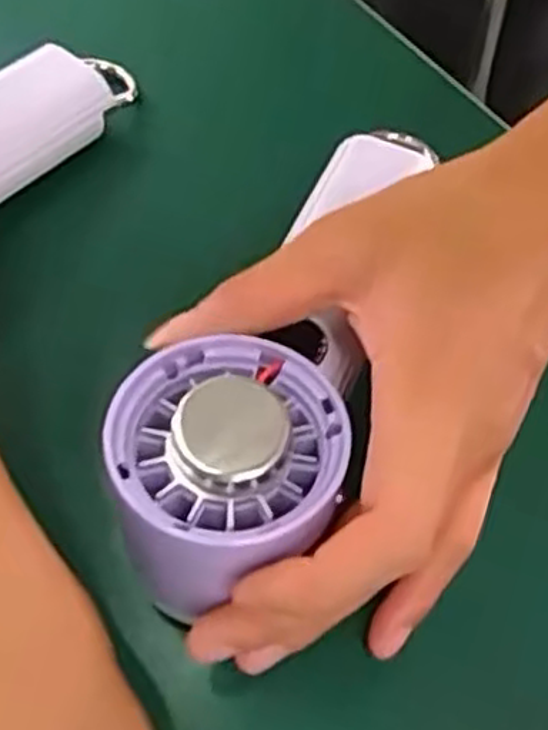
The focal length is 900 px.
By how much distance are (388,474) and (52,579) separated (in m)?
0.082

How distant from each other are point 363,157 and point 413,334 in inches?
4.58

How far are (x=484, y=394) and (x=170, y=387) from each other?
86 millimetres

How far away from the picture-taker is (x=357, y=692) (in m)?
0.381

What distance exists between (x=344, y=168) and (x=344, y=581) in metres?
0.168

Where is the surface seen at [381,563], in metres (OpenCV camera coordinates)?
(0.026, 0.048, 0.213)

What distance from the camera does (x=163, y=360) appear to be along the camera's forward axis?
0.252 meters

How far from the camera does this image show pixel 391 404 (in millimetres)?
228

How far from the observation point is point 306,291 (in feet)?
0.851

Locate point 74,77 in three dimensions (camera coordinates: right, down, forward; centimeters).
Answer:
(-7.5, -11.0, 35.4)

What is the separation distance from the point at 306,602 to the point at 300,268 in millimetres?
95

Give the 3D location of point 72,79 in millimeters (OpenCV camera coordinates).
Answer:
(-76, -109, 353)

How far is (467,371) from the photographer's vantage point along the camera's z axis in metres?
0.231

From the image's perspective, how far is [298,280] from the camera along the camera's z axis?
0.853 ft

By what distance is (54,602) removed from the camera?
8.09 inches

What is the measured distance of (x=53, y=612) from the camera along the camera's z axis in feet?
0.671

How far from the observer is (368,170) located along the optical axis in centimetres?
32.8
